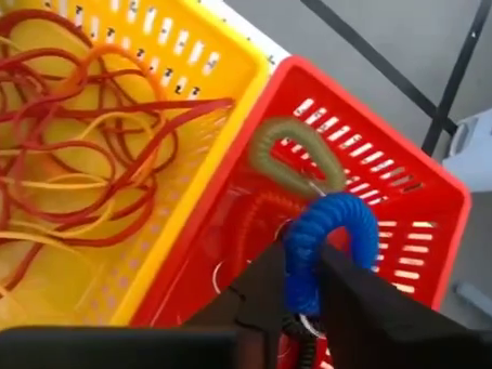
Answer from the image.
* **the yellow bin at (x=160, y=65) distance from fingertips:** 4.2 inches
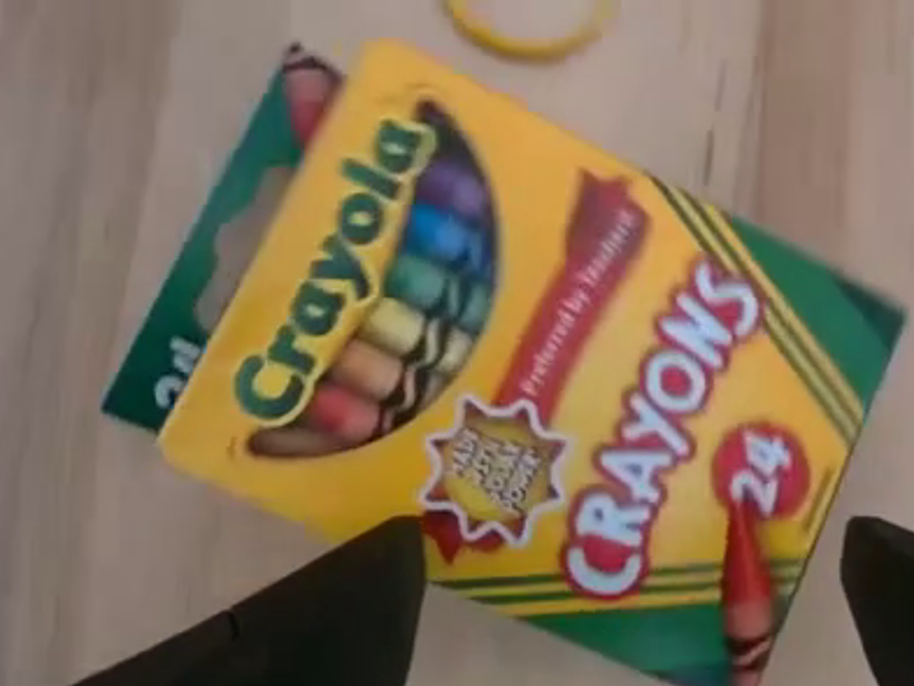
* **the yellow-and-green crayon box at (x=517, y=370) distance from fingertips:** 1.3 inches
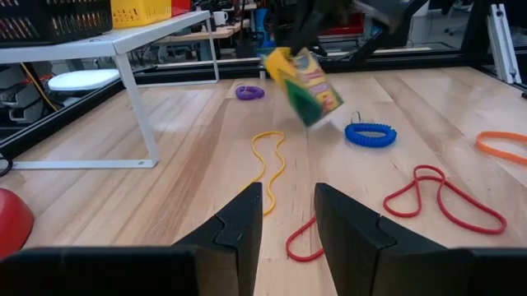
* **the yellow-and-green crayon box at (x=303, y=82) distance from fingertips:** 9.1 inches
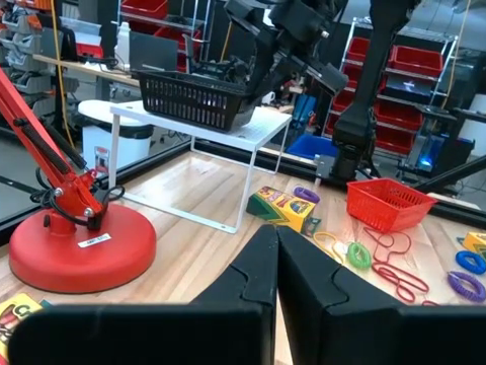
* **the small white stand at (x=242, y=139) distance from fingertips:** 12.8 inches
